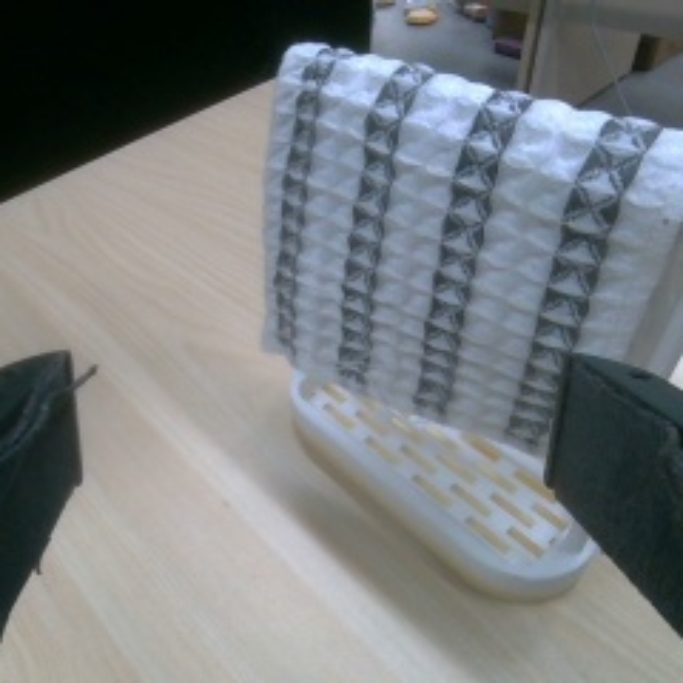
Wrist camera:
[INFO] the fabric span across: 13.2 centimetres
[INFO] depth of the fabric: 18.3 centimetres
